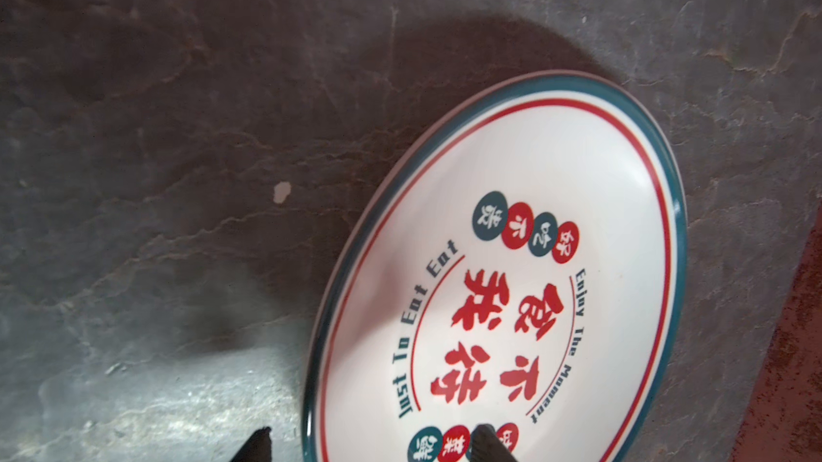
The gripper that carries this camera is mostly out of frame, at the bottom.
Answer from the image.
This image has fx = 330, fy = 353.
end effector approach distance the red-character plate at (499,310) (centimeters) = 6
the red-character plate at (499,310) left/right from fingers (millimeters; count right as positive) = 58
